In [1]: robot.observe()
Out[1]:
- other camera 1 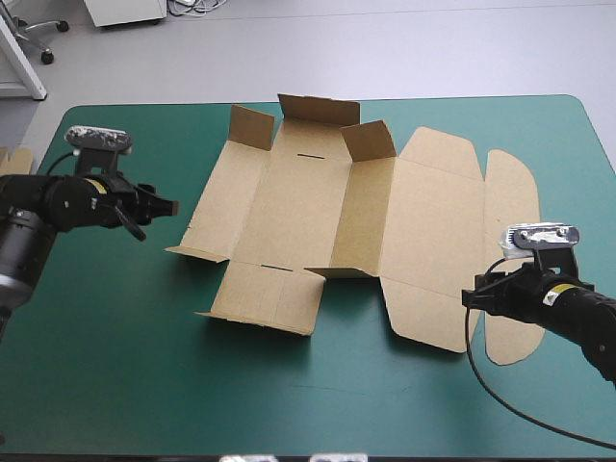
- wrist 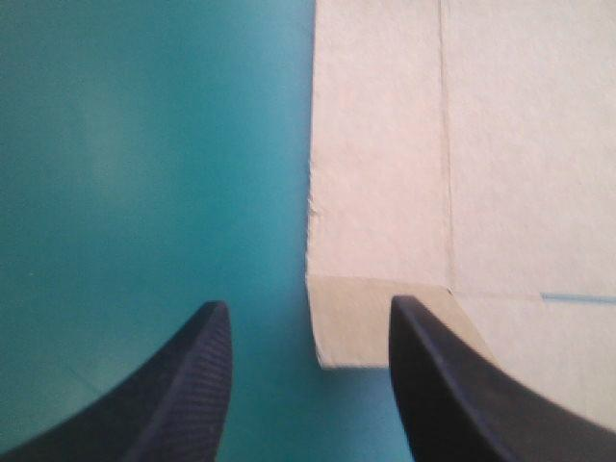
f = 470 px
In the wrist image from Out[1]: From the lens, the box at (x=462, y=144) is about 0.34 m away.
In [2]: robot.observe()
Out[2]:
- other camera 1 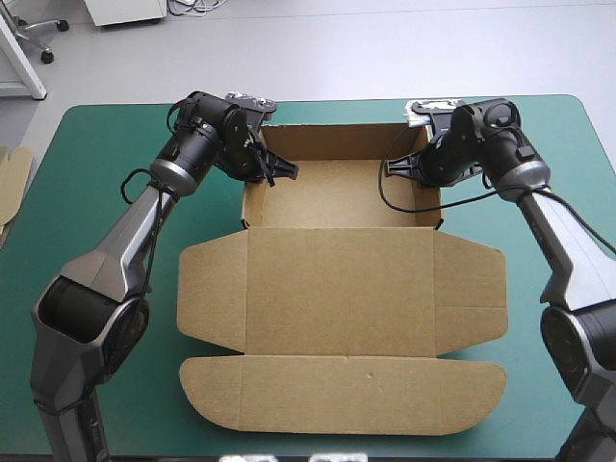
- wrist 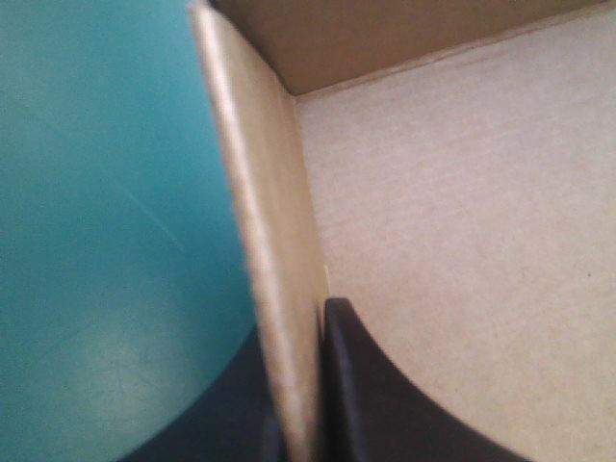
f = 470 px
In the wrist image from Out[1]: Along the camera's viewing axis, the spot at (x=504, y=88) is 0.35 m out.
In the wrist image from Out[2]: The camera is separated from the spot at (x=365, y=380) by 0.08 m.
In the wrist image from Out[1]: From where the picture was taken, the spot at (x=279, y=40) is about 0.37 m away.
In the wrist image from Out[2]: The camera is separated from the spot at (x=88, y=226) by 0.26 m.
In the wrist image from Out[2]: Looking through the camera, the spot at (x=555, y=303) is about 0.15 m away.
